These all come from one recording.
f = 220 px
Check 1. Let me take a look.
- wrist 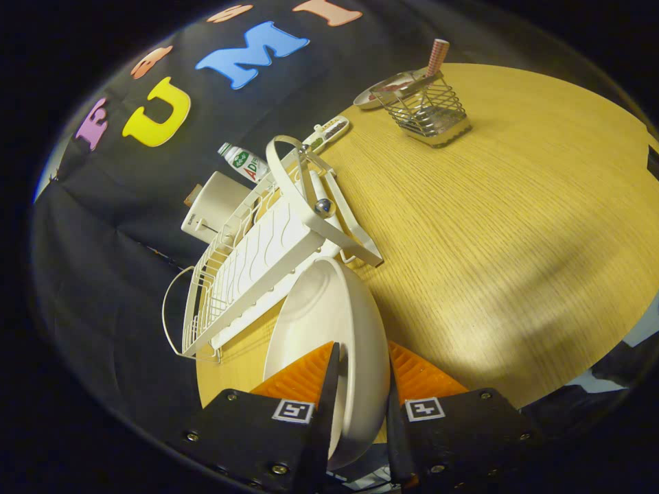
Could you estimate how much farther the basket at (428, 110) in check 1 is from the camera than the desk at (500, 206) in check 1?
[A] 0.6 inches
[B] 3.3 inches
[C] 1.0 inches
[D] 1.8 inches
D

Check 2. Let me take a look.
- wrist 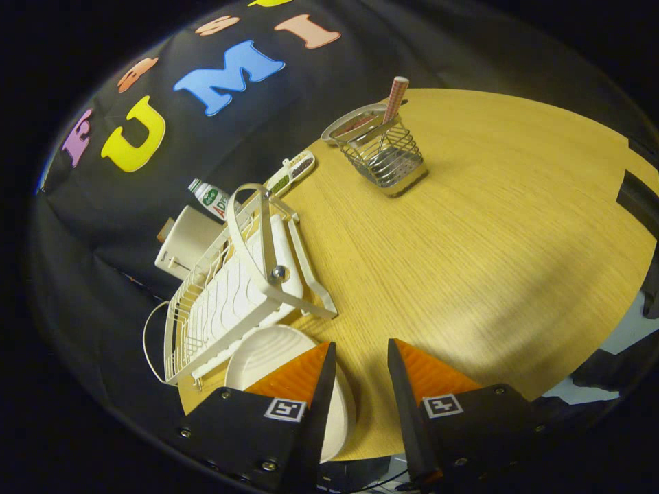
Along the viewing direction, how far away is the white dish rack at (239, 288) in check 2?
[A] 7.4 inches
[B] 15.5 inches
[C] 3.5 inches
B

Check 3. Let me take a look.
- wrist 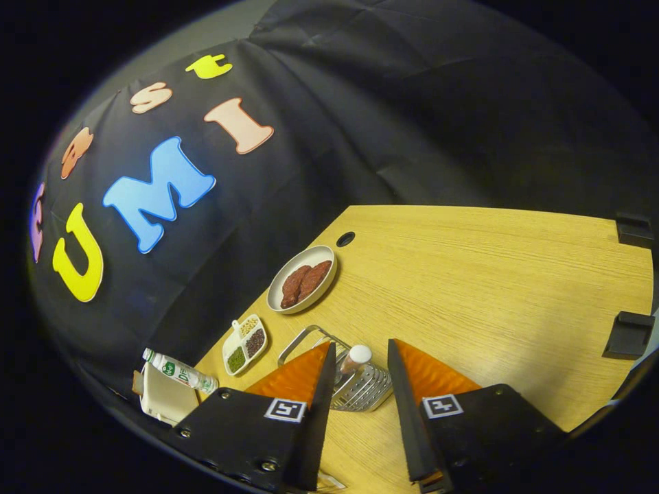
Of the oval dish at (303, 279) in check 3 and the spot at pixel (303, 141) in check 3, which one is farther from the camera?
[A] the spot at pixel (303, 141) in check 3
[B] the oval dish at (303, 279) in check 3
A

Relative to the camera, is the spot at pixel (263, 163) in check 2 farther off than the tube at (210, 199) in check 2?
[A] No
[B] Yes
B

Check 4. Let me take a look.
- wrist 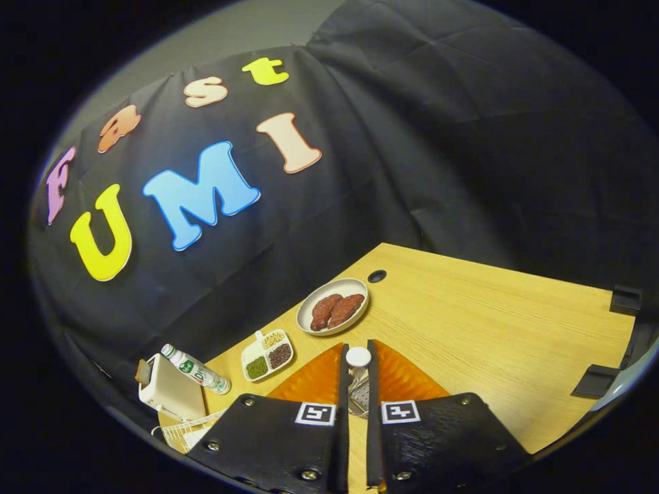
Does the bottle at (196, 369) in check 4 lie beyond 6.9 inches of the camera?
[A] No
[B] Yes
B

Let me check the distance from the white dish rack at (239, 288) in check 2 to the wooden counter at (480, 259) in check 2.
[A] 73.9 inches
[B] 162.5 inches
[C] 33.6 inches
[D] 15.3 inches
D

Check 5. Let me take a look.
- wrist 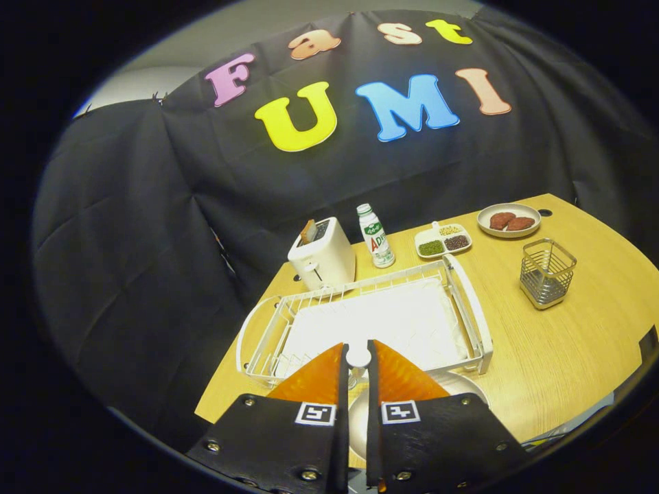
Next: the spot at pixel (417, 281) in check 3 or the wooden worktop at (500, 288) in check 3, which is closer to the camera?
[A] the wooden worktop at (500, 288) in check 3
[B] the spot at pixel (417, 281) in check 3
A

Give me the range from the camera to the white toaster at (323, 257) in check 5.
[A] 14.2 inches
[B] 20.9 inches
B

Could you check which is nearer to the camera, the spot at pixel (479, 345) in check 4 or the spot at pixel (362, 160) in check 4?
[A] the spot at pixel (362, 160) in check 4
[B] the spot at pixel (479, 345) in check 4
B

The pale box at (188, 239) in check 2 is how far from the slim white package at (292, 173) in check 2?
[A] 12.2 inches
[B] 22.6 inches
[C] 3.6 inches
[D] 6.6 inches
A

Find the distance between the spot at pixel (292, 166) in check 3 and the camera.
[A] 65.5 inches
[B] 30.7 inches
B

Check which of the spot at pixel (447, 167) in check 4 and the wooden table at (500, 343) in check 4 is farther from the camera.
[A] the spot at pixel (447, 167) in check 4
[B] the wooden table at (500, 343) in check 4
A

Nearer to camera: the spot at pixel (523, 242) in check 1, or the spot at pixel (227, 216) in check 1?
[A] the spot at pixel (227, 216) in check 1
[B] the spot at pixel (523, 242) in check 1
B

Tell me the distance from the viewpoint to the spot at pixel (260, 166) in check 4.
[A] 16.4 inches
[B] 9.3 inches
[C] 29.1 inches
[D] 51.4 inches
C

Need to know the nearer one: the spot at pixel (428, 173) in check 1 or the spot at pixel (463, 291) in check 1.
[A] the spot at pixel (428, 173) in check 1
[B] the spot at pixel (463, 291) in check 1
B

